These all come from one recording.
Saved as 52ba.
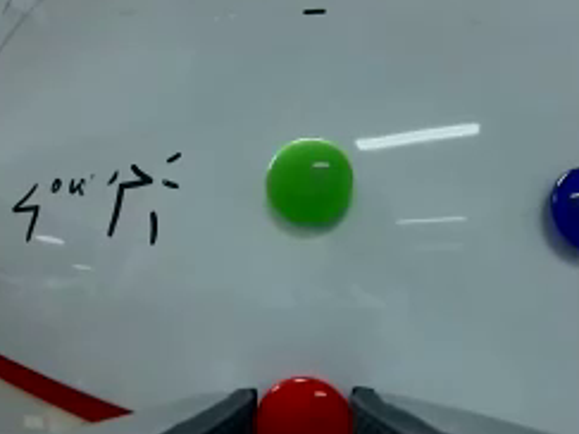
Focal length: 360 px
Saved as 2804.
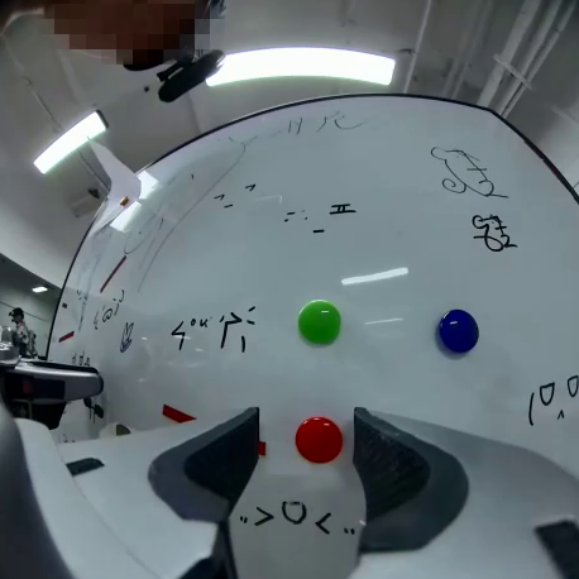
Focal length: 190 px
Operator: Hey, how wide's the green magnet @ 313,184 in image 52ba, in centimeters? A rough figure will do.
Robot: 3 centimeters
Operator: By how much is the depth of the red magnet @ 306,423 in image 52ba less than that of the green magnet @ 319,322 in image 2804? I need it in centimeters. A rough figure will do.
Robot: 2 centimeters
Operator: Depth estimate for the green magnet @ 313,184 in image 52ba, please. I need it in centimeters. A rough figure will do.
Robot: 12 centimeters
